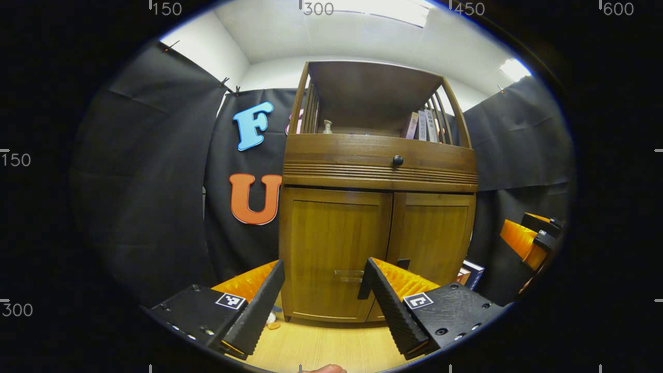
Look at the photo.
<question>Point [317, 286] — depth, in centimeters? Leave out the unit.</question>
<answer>37</answer>
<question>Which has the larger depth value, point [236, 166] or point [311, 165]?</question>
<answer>point [236, 166]</answer>
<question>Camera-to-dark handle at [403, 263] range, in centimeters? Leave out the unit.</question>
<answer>35</answer>
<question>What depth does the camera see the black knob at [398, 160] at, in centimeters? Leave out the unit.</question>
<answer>37</answer>
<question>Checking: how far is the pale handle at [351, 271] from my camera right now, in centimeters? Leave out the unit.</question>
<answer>37</answer>
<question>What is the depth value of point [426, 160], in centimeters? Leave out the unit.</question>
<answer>37</answer>
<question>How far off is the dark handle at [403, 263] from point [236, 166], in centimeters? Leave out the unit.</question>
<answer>93</answer>
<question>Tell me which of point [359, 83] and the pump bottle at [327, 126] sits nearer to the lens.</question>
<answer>point [359, 83]</answer>
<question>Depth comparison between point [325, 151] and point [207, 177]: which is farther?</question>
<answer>point [207, 177]</answer>
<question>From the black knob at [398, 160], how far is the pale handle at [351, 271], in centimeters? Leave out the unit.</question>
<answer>33</answer>
